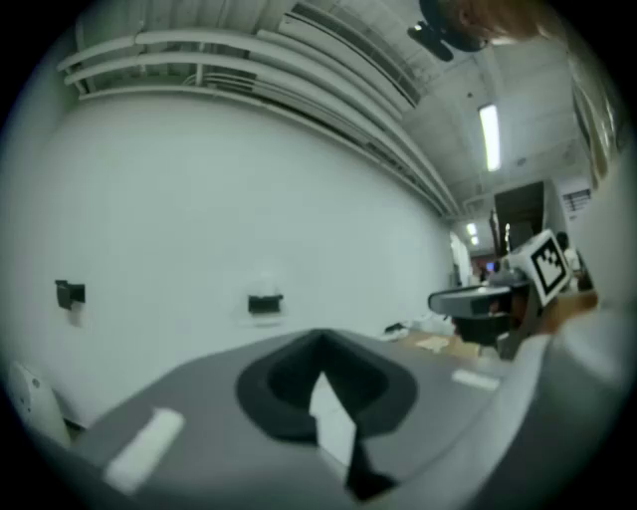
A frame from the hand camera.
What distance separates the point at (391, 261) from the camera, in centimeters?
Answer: 144.2 cm.
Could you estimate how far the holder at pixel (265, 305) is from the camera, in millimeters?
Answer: 742 mm.
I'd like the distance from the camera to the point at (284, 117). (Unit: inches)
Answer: 39.2 in.
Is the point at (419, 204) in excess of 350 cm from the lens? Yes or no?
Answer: No.
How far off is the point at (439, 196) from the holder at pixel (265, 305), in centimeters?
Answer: 296.8 cm.
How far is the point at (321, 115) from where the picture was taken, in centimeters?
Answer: 105.6 cm.
